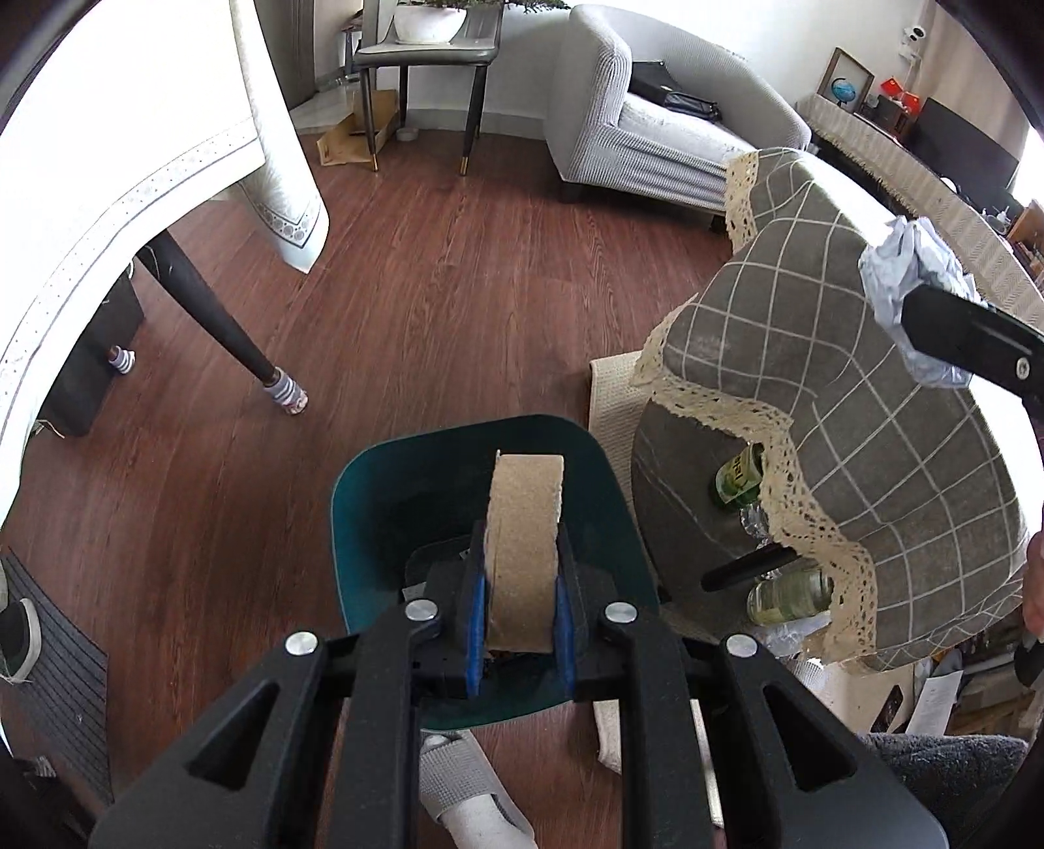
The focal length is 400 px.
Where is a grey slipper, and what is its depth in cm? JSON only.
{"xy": [455, 767], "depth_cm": 36.0}
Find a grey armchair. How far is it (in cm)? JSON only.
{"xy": [607, 136], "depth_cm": 78.9}
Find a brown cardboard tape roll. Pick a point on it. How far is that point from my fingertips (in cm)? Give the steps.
Where the fingertips would meet: at (517, 537), depth ≈ 13.1 cm
Brown cardboard tape roll: at (523, 511), depth ≈ 10.2 cm
Ahead = object depth − fingertip depth = 10.2 − 13.1 = -2.9 cm
Right of the fingertips ≈ 0.2 cm
Down from the fingertips ≈ -1.4 cm
Straight-line distance = √(ahead² + right² + down²) = √((-2.9)² + 0.2² + (-1.4)²) = 3.2 cm
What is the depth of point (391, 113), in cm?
110.2
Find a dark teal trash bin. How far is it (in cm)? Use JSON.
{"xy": [408, 494], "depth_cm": 38.0}
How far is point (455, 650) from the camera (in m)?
0.069
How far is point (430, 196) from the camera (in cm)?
97.8
